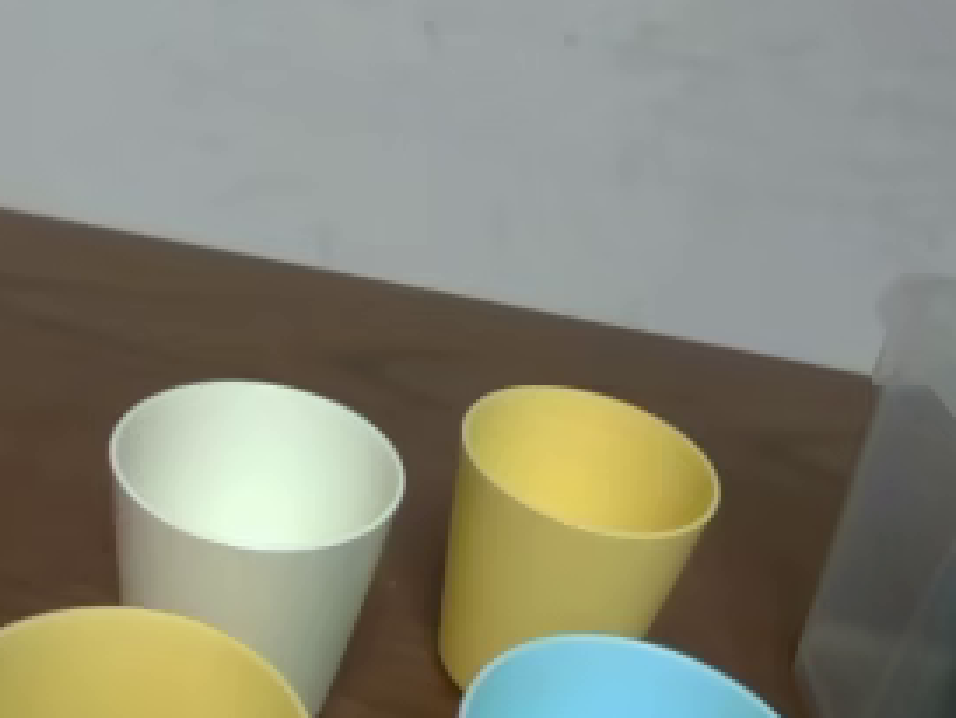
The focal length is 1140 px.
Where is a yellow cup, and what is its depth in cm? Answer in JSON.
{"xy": [590, 485], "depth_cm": 35.8}
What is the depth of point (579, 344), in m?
0.581
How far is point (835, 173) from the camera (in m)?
0.543
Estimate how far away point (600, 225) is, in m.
0.569
